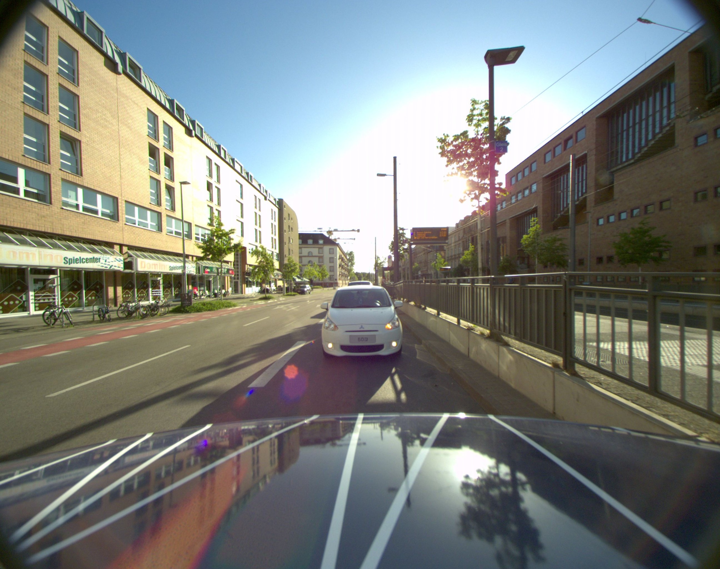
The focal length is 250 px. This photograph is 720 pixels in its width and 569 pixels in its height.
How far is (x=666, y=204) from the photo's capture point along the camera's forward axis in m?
23.6

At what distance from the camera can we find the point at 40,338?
970cm

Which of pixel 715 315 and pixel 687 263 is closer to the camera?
pixel 715 315

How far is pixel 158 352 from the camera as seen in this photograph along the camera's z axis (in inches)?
265

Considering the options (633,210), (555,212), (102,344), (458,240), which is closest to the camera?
(102,344)

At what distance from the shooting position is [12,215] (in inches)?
496

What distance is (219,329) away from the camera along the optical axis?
10208 millimetres

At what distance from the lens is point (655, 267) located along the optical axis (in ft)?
76.5

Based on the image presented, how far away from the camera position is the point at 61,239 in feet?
50.4

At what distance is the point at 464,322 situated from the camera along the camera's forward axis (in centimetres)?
497

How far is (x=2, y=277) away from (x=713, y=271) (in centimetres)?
4584

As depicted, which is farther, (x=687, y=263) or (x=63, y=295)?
(x=687, y=263)

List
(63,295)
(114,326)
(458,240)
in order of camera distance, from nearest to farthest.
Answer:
(114,326) < (63,295) < (458,240)

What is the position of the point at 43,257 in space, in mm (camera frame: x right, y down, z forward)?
(-16890, -1580, 13446)

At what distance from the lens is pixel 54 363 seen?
612 cm

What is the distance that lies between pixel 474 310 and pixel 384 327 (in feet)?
5.47

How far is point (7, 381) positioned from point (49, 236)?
51.7ft

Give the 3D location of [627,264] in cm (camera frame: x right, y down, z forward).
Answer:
(2493, -209, 2366)

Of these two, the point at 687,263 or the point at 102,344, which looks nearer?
the point at 102,344

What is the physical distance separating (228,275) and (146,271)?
1226 cm

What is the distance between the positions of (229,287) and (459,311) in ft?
115

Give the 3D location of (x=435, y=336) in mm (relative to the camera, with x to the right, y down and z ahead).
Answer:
(1894, 1245, 6420)

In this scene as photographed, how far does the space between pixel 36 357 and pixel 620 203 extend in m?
42.0
